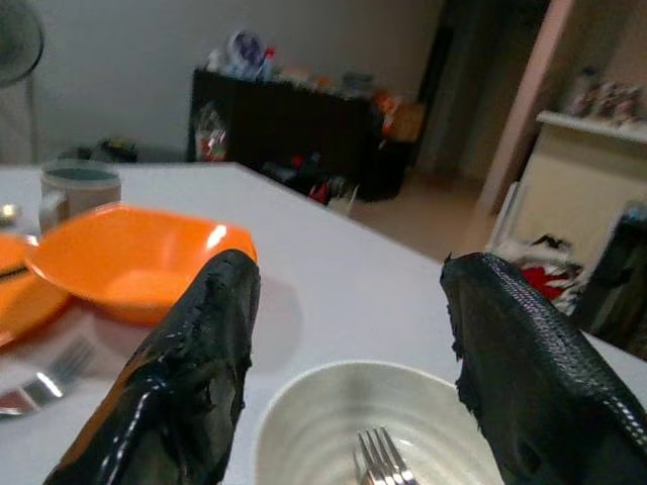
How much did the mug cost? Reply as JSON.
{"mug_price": null, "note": "can't tell from the photo"}
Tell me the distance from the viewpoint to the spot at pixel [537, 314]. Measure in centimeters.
6.8 centimeters
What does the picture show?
Two black-wrapped gripper fingers reach over a white table with a white bowl, forks, orange dishes and a mug, in a room with a dark cabinet behind.
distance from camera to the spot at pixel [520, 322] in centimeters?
6.8 centimeters
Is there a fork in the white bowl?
Yes, there is a fork in the white bowl.
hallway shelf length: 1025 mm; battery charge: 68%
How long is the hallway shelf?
The hallway shelf is 1025 mm long.
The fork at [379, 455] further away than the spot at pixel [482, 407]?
yes
